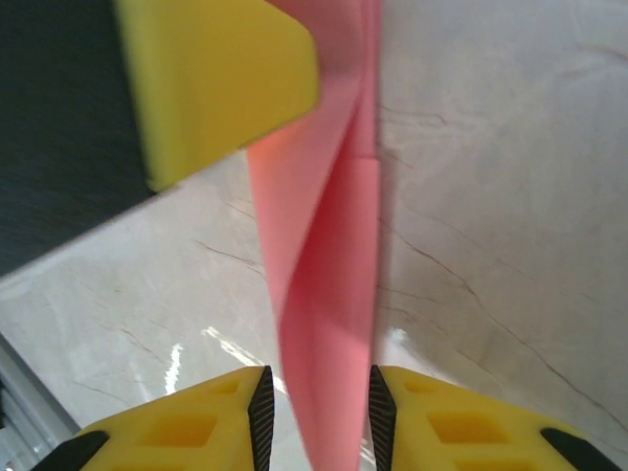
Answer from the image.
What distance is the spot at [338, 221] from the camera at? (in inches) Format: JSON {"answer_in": 4}
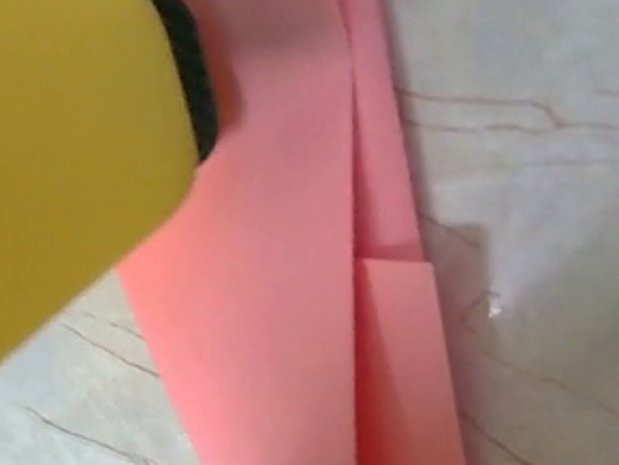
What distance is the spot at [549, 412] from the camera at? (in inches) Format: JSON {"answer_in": 3}
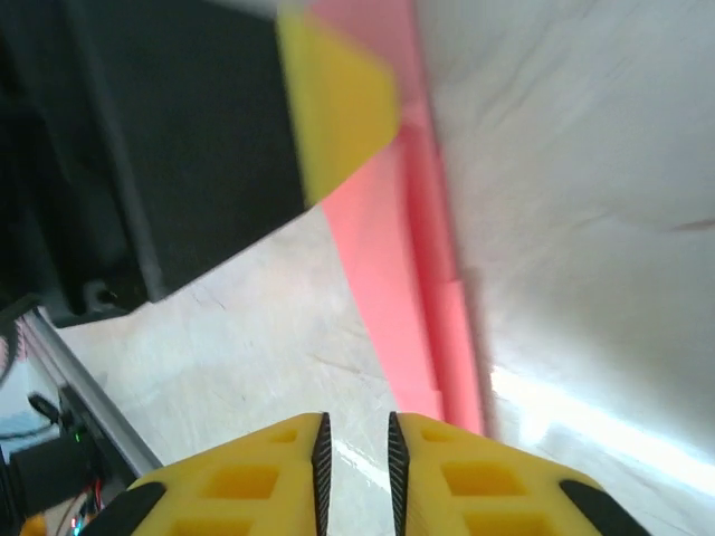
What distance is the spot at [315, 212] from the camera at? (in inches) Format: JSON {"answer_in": 7}
